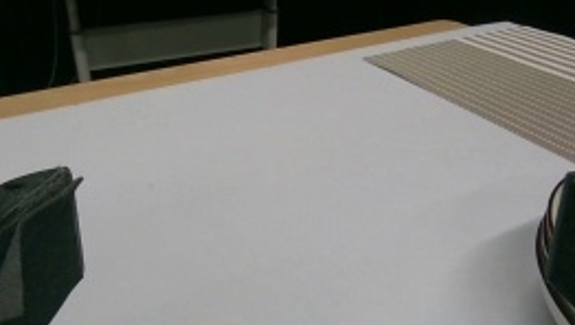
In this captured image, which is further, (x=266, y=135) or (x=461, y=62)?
(x=461, y=62)

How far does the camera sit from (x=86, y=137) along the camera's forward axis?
0.367 m

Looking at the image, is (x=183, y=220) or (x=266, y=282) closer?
(x=266, y=282)

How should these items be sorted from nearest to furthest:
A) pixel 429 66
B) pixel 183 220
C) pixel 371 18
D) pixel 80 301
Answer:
pixel 80 301 < pixel 183 220 < pixel 429 66 < pixel 371 18

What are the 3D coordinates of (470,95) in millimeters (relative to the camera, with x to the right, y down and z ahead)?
(173, -64, 460)

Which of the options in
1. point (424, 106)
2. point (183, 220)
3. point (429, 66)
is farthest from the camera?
point (429, 66)

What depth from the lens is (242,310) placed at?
0.228 metres

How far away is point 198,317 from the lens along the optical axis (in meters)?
0.223

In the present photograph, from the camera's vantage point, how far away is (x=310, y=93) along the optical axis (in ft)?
1.490

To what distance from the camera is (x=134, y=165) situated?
33.4 centimetres

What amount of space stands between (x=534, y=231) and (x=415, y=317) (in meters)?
0.111

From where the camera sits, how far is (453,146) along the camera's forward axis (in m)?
0.379

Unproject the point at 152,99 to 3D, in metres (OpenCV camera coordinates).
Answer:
(-0.123, -0.057, 0.430)

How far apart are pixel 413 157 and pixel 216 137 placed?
0.499 ft

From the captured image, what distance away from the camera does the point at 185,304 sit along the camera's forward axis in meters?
0.229

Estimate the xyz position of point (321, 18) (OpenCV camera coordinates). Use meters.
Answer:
(0.140, -0.604, 2.009)

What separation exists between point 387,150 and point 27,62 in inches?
62.11

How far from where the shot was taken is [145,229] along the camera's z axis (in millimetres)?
276

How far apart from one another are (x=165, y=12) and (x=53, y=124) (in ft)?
4.653

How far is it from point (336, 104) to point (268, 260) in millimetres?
214

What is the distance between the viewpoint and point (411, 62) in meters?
0.533

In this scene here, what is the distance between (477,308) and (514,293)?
25 millimetres

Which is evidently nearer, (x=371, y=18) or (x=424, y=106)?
(x=424, y=106)
